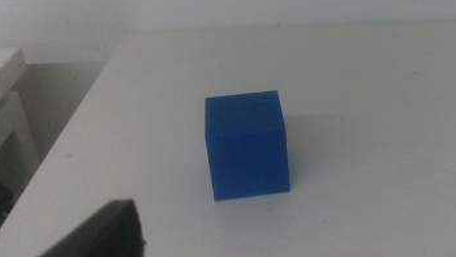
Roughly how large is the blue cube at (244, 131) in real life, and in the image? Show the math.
Actual span ~ 6.7 cm
Edge pixels: (241, 95), (252, 196)
Apparent span = sqrt((252 - 241)**2 + (196 - 95)**2) = 102 px
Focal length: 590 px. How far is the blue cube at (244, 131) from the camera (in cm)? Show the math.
Distance from the camera = focal length * actual span / apparent span = 590 * 6.7 / 102 = 38.8 cm
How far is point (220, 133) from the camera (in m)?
0.355
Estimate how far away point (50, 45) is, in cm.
66.1
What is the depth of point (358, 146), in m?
0.431
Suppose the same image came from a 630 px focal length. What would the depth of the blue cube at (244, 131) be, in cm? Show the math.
Distance from the camera = focal length * actual span / apparent span = 630 * 6.7 / 102 = 41.4 cm
